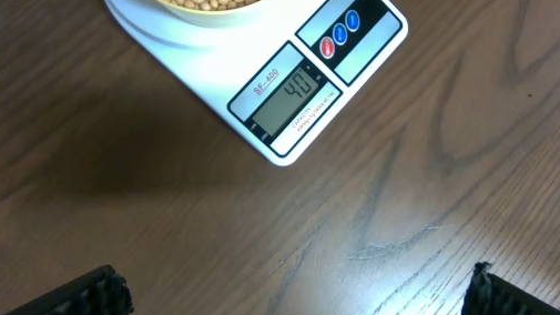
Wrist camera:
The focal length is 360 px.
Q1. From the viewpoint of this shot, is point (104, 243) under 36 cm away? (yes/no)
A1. Yes.

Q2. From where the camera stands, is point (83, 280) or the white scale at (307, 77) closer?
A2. Point (83, 280).

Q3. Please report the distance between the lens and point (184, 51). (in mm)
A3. 258 mm.

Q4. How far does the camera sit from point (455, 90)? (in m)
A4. 0.286 m.

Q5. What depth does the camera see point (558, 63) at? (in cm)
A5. 29.2 cm.

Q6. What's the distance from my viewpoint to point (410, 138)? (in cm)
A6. 28.1 cm.

